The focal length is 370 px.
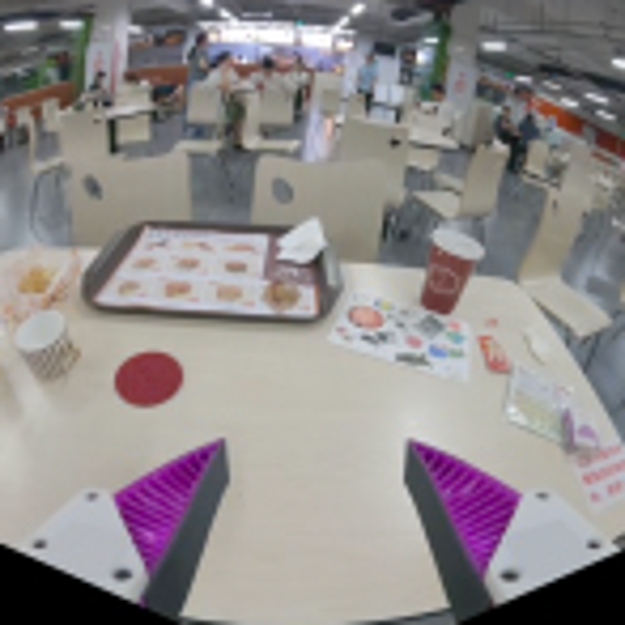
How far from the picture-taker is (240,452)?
1.196ft

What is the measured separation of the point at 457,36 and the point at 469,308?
22.701 ft

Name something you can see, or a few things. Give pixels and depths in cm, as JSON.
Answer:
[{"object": "cup", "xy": [448, 278], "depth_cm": 56.0}, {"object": "tray", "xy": [210, 269], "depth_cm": 61.9}, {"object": "table", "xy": [269, 410], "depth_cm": 41.5}]

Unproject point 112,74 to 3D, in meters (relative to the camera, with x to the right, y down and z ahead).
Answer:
(-3.624, -4.246, 4.865)

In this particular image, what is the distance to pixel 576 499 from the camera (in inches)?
12.81

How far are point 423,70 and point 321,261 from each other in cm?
689.2

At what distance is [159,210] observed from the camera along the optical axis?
0.849 m

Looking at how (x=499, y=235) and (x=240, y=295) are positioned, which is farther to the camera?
(x=499, y=235)

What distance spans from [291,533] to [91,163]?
0.931 meters

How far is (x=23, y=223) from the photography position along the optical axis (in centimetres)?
221.9

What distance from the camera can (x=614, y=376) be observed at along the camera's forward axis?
65.65 inches

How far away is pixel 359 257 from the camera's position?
0.973 metres

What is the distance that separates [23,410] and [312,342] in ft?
1.341

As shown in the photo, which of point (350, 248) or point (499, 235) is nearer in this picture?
point (350, 248)

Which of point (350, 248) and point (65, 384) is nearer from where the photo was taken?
point (65, 384)

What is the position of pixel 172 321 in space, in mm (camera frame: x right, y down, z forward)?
(-205, 13, 517)

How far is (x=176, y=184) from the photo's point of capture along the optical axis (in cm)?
83.2

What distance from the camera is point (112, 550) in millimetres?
62
